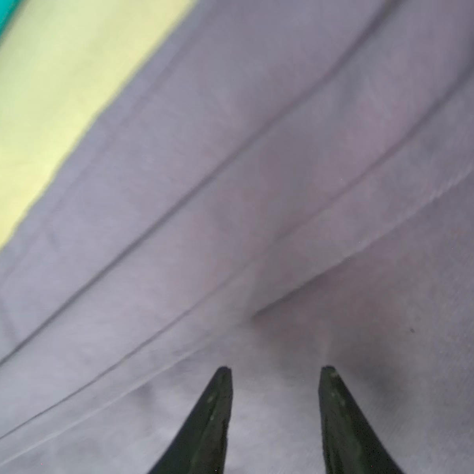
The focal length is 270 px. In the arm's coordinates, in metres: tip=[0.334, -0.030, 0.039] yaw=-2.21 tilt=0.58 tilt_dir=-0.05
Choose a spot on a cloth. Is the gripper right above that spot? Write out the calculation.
Cloth: at (360, 186)
Spot straight below the gripper: (293, 355)
Offset right in the picture ≈ 0.029 m
Offset up in the picture ≈ 0.068 m
Picture right, in the arm's axes = (cos(yaw), sin(yaw)) = (cos(-2.21), sin(-2.21)) = (-0.597, -0.803)
Picture up, in the arm's axes = (-sin(yaw), cos(yaw)) = (0.803, -0.597)
Move = offset right · picture right + offset up · picture up = 0.029 · (-0.597, -0.803) + 0.068 · (0.803, -0.597) = (0.037, -0.064) m
New position = tip + move = (0.334, -0.030) + (0.037, -0.064) = (0.371, -0.094) m
Length of the move = √(0.037² + (-0.064)²) = 0.074 m
Lined up (within 0.02 m)? 0.074 ≥ 0.02, so no
